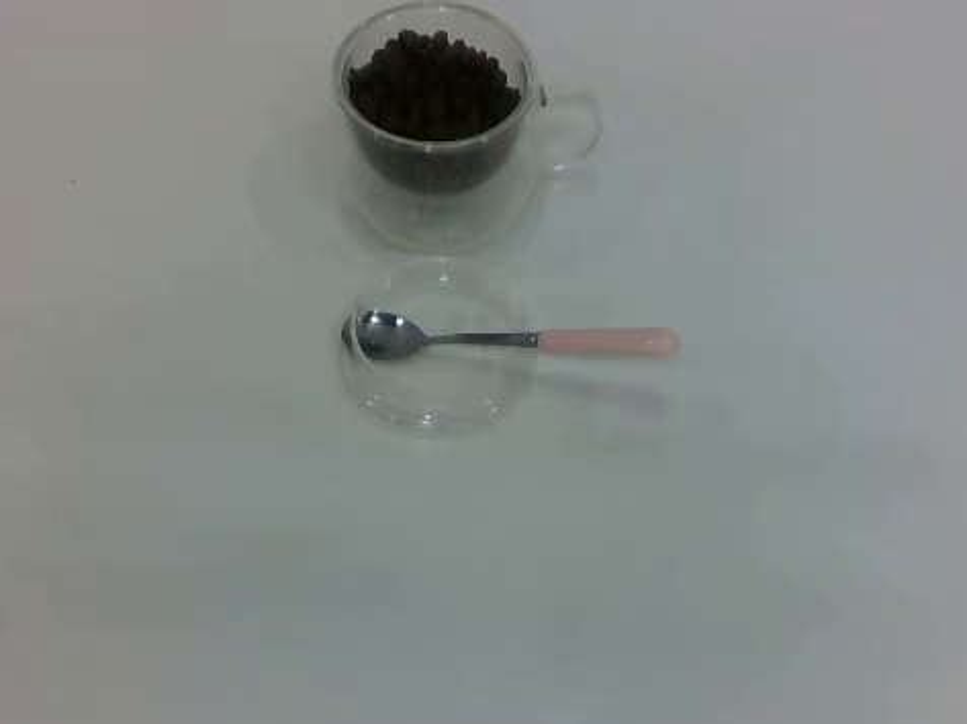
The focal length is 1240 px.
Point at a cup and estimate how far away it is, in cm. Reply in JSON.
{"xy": [428, 195], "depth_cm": 56.3}
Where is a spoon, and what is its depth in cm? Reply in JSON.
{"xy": [387, 336], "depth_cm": 55.4}
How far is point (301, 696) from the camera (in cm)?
47.7
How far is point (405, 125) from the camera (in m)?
0.534
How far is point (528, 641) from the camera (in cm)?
49.0
